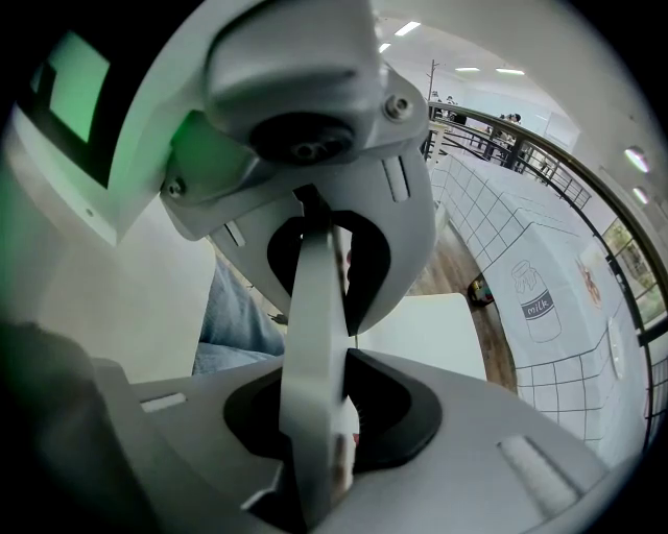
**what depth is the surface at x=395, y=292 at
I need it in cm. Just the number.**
9.4

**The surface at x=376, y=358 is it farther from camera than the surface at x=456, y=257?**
no

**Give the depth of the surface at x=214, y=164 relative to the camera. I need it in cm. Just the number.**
4.1

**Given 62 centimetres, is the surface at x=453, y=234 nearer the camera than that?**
no

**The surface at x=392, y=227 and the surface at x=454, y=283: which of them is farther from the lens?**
surface at x=454, y=283

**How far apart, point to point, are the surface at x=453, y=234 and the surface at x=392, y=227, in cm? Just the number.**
154.3

